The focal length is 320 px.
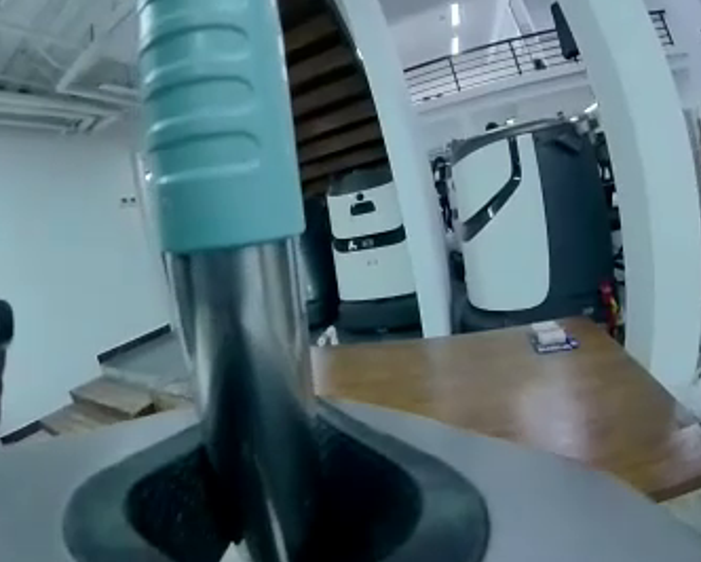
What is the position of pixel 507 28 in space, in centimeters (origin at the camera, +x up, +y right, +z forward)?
(520.2, 365.5, 547.4)

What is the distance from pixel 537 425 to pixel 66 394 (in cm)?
309.4

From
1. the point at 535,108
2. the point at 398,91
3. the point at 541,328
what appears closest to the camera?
the point at 541,328

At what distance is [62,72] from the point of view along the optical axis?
1492 mm

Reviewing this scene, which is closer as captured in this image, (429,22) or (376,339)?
(376,339)

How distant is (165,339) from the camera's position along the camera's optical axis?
295.1cm

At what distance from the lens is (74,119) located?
190.1 centimetres

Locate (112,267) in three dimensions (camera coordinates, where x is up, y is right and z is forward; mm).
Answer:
(77, -2250, 2523)

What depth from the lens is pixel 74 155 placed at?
83.38 inches

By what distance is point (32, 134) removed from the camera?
170.5cm

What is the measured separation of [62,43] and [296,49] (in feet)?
5.39

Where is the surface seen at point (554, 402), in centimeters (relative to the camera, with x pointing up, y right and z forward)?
(-22.4, 37.3, 54.7)

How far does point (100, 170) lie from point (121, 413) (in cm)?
229.7

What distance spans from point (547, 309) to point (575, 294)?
0.455 ft

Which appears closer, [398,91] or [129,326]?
[398,91]

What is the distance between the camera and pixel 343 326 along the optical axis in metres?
2.22

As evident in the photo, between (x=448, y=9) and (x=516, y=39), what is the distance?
158.3cm

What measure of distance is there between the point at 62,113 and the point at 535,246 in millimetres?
3340

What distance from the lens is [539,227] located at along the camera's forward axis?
134.6cm

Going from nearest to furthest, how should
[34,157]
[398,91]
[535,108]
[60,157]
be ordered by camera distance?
[398,91]
[34,157]
[60,157]
[535,108]

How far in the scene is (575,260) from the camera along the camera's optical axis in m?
1.32

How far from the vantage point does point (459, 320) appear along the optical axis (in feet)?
5.68

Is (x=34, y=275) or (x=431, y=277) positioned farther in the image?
(x=34, y=275)
